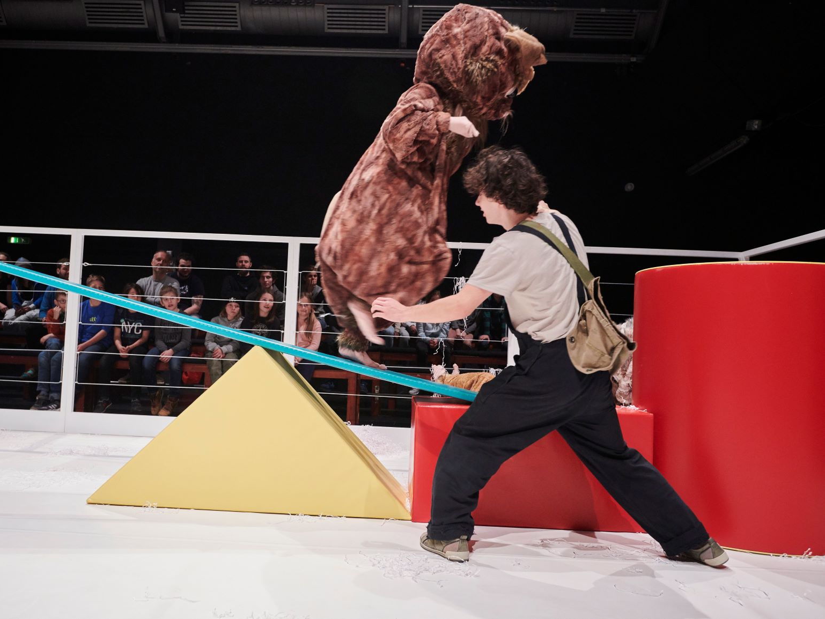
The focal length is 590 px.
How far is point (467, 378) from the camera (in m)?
2.043
